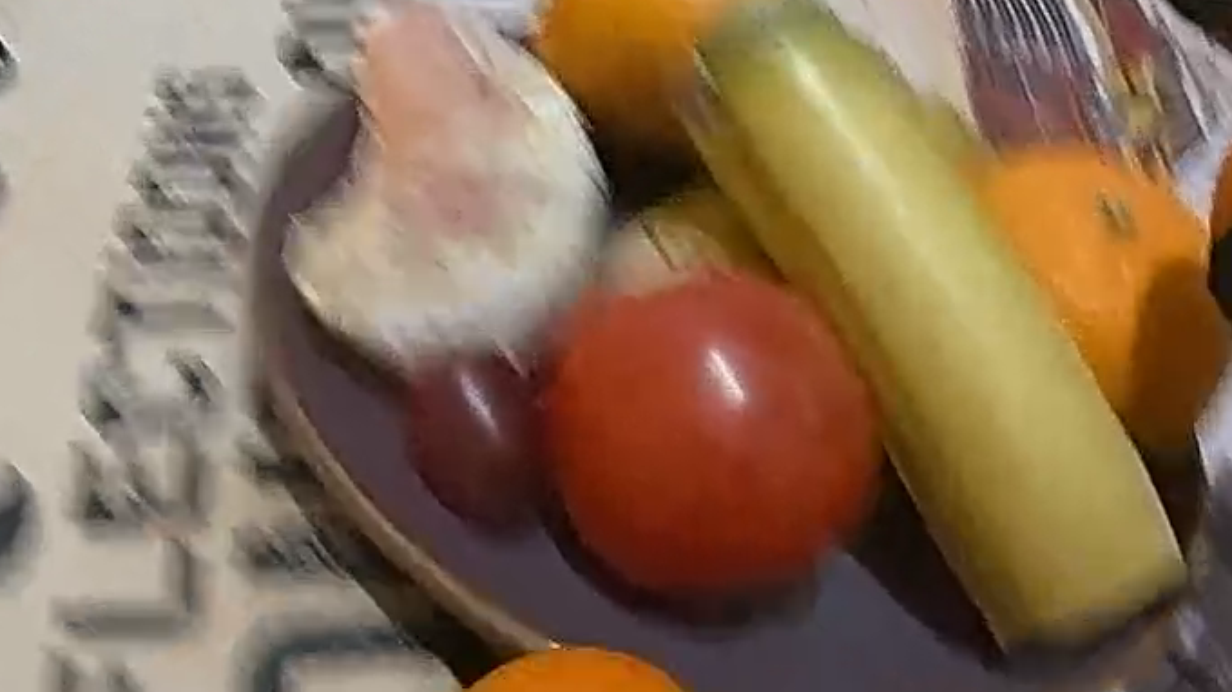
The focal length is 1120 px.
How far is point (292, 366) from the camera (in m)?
0.164
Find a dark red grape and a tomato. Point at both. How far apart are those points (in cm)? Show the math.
Dark red grape: at (471, 408), depth ≈ 16.2 cm
Tomato: at (714, 424), depth ≈ 14.6 cm
Difference in the image plane ≈ 3.4 cm
Depth difference = 16.2 - 14.6 = 1.6 cm
Straight-line distance = √(difference in the image plane² + depth difference²) = √(3.4² + 1.6²) = 3.8 cm
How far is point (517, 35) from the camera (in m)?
0.230
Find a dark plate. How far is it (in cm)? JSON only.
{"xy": [874, 662], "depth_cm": 16.8}
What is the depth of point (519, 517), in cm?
16.4
